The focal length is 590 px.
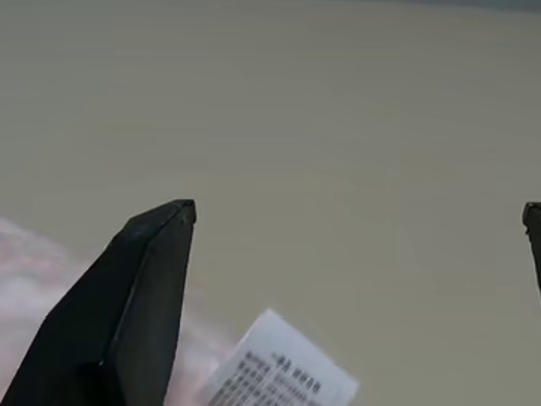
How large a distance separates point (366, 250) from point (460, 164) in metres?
0.157

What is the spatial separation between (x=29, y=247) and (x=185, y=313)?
0.093 metres

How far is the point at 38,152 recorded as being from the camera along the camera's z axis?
40.5 cm

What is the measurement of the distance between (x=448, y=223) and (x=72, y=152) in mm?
256

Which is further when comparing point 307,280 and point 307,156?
point 307,156

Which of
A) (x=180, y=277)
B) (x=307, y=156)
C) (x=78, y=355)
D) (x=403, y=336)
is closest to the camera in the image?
(x=78, y=355)

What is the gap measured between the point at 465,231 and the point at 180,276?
0.289 m

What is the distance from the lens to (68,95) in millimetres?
496

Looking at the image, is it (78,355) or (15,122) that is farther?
(15,122)

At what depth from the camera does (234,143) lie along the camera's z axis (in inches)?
17.58

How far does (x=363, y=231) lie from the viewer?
0.358m

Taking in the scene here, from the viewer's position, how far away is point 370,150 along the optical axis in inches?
18.08

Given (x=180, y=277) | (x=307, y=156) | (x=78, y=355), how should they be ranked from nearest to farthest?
(x=78, y=355)
(x=180, y=277)
(x=307, y=156)

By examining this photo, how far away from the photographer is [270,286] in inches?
12.05

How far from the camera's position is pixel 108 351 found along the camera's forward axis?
3.10 inches

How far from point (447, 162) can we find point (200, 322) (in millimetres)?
258

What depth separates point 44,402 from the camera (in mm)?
73

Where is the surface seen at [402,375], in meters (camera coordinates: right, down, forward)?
(0.058, 0.075, 0.261)

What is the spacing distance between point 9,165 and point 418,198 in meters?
0.268

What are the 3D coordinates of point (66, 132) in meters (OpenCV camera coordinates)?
(-0.148, -0.052, 0.437)

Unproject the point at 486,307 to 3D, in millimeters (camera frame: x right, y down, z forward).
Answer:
(112, 54, 305)

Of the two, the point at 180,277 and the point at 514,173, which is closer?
the point at 180,277

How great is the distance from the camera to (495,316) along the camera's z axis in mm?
300
